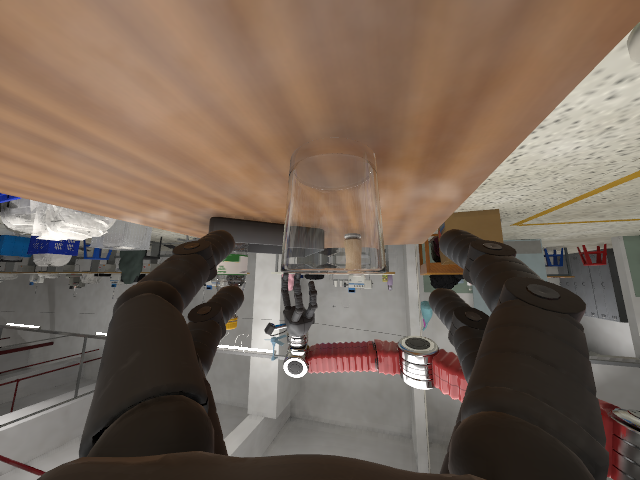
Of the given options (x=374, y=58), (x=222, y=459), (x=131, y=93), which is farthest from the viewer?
(x=131, y=93)

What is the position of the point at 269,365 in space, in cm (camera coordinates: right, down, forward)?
(-97.9, 243.3, 446.9)

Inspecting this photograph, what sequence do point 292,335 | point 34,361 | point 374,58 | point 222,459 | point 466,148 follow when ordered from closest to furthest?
point 222,459 → point 374,58 → point 466,148 → point 292,335 → point 34,361

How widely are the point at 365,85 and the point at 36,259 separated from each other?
680.0 cm

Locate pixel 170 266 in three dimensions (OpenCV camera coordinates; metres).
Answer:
(-0.057, 0.010, 0.088)

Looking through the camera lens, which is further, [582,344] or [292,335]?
[292,335]

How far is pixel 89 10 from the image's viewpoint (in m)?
0.086

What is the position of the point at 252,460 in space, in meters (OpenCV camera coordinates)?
(-0.010, 0.032, 0.034)

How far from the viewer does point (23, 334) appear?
8498 mm

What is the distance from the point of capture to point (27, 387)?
6.217 meters

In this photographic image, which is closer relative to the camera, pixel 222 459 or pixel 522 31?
pixel 222 459

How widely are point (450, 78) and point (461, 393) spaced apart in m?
0.601

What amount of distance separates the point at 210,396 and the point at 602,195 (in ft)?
11.908

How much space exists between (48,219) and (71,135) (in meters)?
1.812

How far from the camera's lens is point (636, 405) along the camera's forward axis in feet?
12.689

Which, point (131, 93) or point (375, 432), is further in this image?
point (375, 432)

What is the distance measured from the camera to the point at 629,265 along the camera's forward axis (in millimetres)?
4181

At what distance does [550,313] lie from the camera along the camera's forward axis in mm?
58

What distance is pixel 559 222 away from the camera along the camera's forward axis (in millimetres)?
3341

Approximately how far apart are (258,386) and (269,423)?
759 mm

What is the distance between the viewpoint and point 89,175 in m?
0.224

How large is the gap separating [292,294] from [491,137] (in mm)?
5281

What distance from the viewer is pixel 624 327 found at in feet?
19.454
